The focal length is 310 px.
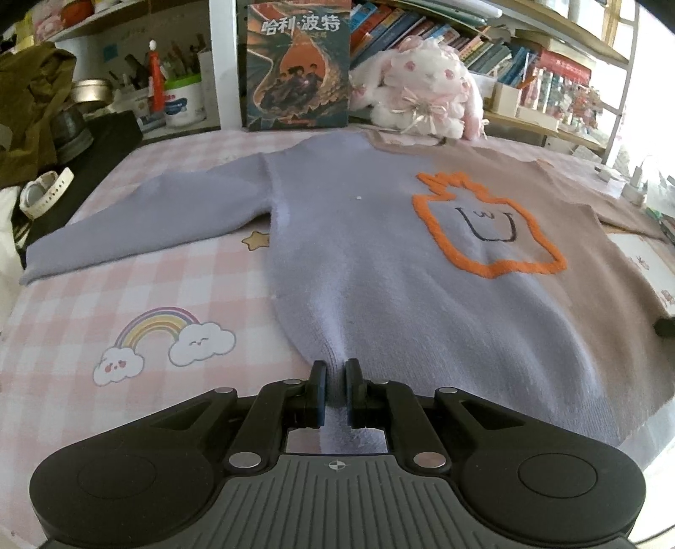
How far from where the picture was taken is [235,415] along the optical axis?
0.280ft

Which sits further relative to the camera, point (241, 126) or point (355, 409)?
point (241, 126)

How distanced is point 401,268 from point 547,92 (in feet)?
2.298

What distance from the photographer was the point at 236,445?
0.208ft

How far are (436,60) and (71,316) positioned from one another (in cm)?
56.0

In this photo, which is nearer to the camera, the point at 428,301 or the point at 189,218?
the point at 428,301

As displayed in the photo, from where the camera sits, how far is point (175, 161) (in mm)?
379

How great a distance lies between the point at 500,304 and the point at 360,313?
0.102 m

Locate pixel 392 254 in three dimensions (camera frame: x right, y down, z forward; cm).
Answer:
(4.1, -2.8, 23.2)

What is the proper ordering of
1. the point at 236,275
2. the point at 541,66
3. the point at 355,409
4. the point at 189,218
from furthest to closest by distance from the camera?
the point at 541,66
the point at 189,218
the point at 236,275
the point at 355,409

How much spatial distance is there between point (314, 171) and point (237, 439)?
30.1 cm

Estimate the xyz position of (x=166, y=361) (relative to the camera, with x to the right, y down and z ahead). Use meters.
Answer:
(-0.106, 0.043, 0.170)

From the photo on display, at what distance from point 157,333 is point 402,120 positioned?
45.4cm

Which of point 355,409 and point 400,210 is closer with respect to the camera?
point 355,409

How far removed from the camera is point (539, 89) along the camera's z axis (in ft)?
1.672

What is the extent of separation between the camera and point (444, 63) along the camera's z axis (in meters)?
0.377

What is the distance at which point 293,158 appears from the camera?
340 mm

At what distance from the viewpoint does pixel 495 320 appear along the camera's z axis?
0.620ft

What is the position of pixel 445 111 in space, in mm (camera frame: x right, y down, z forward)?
(171, -288, 427)

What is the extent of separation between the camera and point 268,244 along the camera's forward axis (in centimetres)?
24.9

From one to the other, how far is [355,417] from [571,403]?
5.46 inches

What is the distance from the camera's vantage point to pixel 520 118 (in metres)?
0.538

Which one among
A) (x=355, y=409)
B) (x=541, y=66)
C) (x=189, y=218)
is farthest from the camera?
(x=541, y=66)
